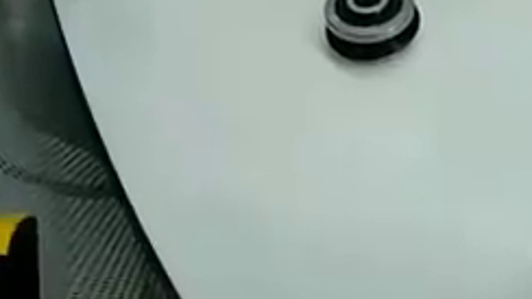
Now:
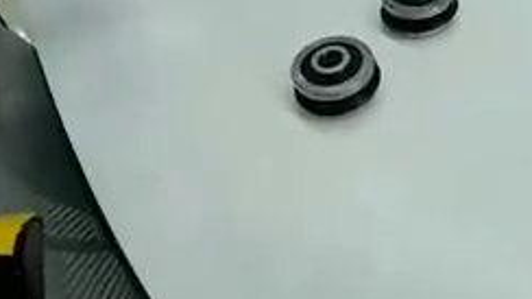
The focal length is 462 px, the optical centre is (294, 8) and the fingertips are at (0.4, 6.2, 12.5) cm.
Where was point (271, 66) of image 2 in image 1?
[301, 7]
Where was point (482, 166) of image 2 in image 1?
[522, 125]
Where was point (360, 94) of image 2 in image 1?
[398, 39]
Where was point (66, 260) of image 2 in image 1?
[71, 207]
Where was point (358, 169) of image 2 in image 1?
[389, 120]
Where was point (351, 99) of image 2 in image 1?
[387, 42]
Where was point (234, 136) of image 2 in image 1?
[258, 79]
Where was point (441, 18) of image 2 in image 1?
out of view
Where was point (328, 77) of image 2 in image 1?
[364, 18]
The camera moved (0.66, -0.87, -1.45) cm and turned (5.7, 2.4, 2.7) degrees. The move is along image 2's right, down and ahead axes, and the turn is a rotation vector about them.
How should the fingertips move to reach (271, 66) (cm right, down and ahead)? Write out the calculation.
In image 1: (301, 7)
Lens distortion: small
With the camera's turn undone = (301, 7) rotated by (-5.7, -2.4, -2.7) degrees = (283, 53)
Disparity in y = 53 - 66 = -13 px
Pixels from centre = 53 - 8 = 45 px
Depth = (focal length × move down - pixels from centre × move ahead) / disparity = (462 × (-0.87) - 45 × (-1.45)) / (-13) = (-401.94 - (-65.25)) / (-13) = -336.69 / (-13) = 25.9 cm
Right of the camera = (x - centre x) × depth / focal length = (271 - 294) × 25.9 / 462 = -1.3 cm
Down from the camera = (y - centre y) × depth / focal length = (66 - 8) × 25.9 / 462 = 3.3 cm
From the fingertips = (right, down, depth) - fingertips = (-1.3, 3.3, 25.9) - (0.4, 6.2, 12.5) = (-1.7, -2.9, 13.4) cm
Would closing now pinch that exact spot? no
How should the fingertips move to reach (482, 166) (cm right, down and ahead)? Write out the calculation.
In image 1: (522, 125)
Lens distortion: too large to triangulate
Depth by eye ≈ 17.8 cm
Right of the camera ≈ 8.0 cm
Down from the camera ≈ 6.8 cm
From the fingertips = (right, down, depth) - fingertips = (8.0, 6.8, 17.8) - (0.4, 6.2, 12.5) = (7.6, 0.6, 5.3) cm
Would closing now pinch that exact spot? no
